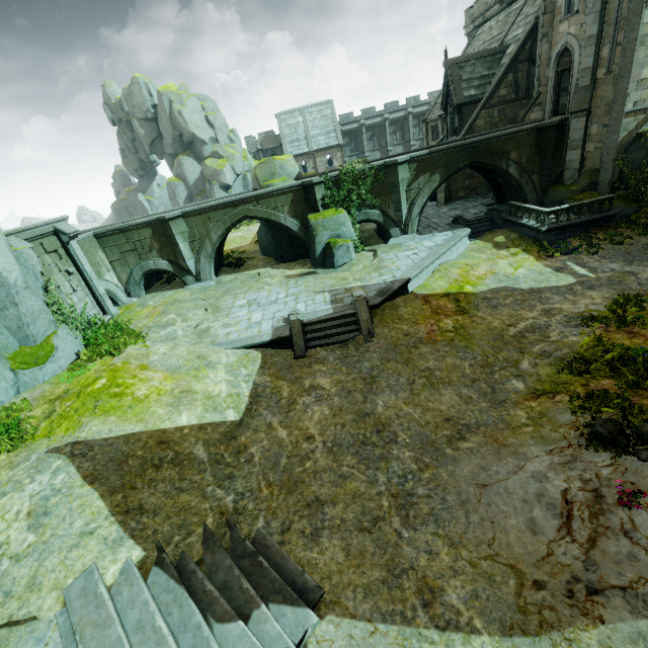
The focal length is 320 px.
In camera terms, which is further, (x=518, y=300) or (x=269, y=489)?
(x=518, y=300)

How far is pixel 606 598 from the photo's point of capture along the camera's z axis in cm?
489

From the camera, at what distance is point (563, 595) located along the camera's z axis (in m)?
5.18

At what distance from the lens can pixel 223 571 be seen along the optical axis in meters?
6.66

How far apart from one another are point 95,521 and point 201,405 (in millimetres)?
4109

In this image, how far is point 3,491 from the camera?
323 inches

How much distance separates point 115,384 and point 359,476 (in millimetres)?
8845

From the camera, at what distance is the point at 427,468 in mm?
8555

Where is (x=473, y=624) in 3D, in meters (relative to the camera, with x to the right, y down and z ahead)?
(2.46, 4.94, 5.33)

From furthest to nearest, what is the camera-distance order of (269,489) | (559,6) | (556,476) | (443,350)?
(559,6) > (443,350) > (269,489) > (556,476)

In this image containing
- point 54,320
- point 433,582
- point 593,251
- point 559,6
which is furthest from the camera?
point 559,6

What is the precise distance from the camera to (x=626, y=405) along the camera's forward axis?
24.9 feet

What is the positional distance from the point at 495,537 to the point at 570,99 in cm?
2495

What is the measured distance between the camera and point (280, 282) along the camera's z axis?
1961 cm

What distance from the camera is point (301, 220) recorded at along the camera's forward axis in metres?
21.0

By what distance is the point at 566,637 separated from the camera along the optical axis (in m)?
4.75

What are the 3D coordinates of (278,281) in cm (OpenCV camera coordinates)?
(-276, -258, 1986)

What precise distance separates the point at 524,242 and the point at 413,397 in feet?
46.9

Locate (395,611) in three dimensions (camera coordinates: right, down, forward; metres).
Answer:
(1.28, 5.15, 5.82)

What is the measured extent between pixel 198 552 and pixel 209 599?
1142 mm

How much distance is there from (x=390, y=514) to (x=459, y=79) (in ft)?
102

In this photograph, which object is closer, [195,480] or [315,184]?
[195,480]

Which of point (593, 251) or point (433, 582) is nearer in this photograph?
point (433, 582)
